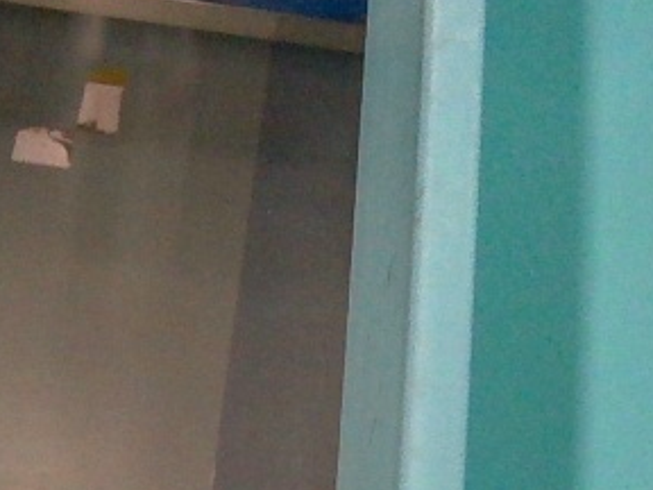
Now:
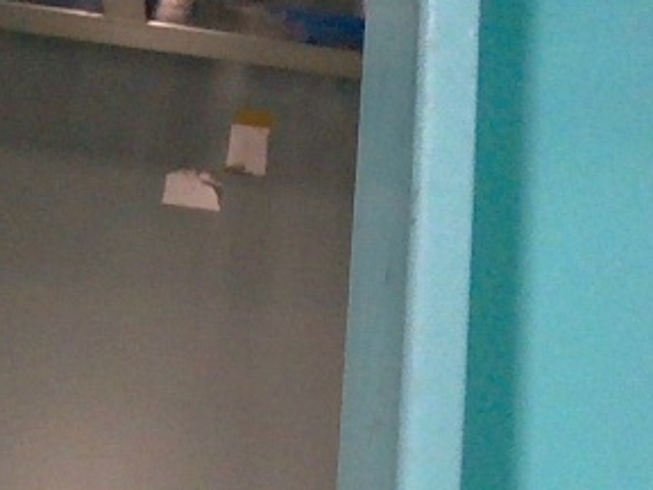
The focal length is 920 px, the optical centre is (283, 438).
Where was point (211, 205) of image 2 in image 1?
[62, 163]
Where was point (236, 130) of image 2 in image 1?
[90, 87]
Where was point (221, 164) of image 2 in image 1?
[72, 121]
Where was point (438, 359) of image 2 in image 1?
moved
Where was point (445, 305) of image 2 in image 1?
moved
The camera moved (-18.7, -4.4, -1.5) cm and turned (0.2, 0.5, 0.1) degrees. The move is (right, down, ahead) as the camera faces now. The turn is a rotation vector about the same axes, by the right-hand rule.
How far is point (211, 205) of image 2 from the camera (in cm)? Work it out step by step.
Same point in image 1: (62, 163)
Lens distortion: small
Corrected for the turn = (62, 163) rotated by (-0.2, -0.5, -0.1) degrees = (53, 166)
Parallax in x = 53 - 211 = -158 px
Pixels from centre = 53 - 283 = -230 px
Depth = (focal length * move right - pixels from centre * move ahead) / parallax = (920 * (-18.7) - (-230) * (-1.5)) / (-158) = (-17204 - 345) / (-158) = -17549 / (-158) = 111.1 cm
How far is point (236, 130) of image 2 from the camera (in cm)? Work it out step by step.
Same point in image 1: (90, 87)
Lens distortion: small
Corrected for the turn = (90, 87) rotated by (-0.2, -0.5, -0.1) degrees = (81, 90)
Parallax in x = 81 - 236 = -155 px
Pixels from centre = 81 - 283 = -202 px
Depth = (focal length * move right - pixels from centre * move ahead) / parallax = (920 * (-18.7) - (-202) * (-1.5)) / (-155) = (-17204 - 303) / (-155) = -17507 / (-155) = 112.9 cm
